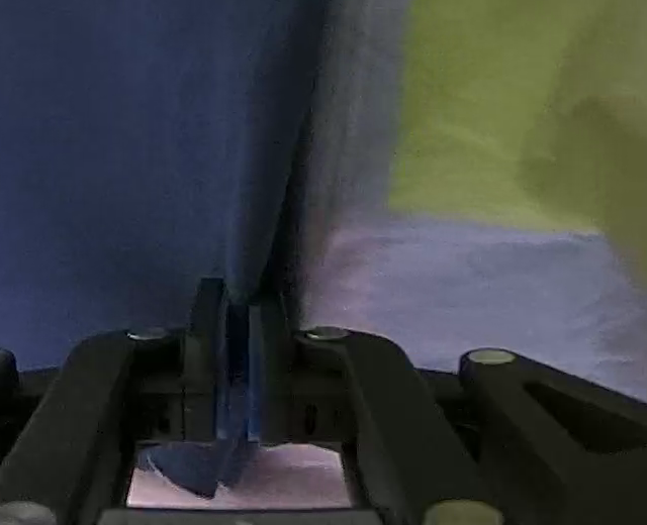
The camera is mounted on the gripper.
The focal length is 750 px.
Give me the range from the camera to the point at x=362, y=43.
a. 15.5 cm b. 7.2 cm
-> a
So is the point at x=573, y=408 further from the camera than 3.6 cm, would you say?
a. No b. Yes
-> b
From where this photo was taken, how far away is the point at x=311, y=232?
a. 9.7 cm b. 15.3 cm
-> b
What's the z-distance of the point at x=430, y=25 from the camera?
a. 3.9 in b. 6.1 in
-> b
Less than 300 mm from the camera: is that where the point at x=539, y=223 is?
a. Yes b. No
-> a
